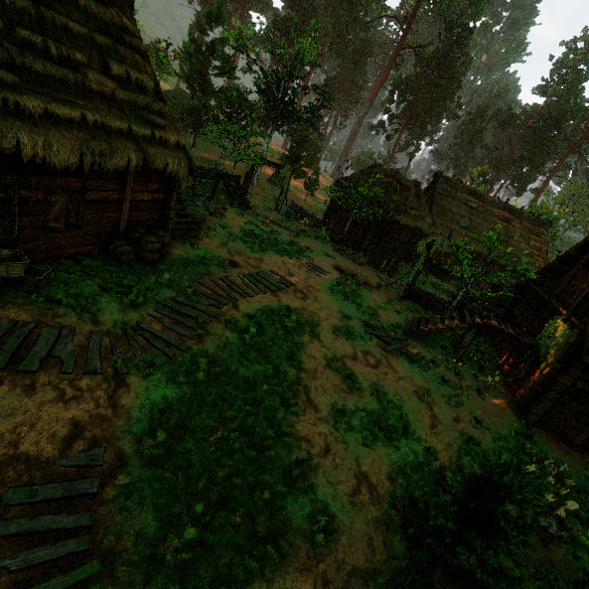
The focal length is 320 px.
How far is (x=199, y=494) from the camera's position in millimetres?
5676

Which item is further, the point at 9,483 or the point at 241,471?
the point at 241,471

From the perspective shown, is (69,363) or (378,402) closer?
(69,363)

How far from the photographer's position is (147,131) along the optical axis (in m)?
10.2

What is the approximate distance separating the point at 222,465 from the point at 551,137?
236 ft

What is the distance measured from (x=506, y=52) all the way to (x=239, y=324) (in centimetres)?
9978

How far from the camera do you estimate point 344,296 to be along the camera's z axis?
1520 cm

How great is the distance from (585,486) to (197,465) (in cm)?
1241

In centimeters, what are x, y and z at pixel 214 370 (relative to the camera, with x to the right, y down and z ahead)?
(-197, 189, 789)

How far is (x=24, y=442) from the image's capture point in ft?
17.4

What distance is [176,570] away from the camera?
4.87 metres

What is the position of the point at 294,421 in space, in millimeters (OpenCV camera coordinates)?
(9, 3182, 7970)

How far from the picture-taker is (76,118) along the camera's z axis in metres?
8.27

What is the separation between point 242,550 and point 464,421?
340 inches

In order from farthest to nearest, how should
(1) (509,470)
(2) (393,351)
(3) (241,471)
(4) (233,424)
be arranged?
(2) (393,351) → (4) (233,424) → (3) (241,471) → (1) (509,470)

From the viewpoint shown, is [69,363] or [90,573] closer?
[90,573]

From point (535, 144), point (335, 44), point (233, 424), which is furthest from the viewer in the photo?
point (335, 44)

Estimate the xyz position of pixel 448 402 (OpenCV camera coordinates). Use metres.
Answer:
(5.50, 3.86, 11.22)

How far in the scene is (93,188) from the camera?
952 centimetres

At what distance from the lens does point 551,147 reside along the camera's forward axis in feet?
180

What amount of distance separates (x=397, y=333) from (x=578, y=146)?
230ft

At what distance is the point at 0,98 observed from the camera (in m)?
6.83

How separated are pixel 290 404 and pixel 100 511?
4.35 m
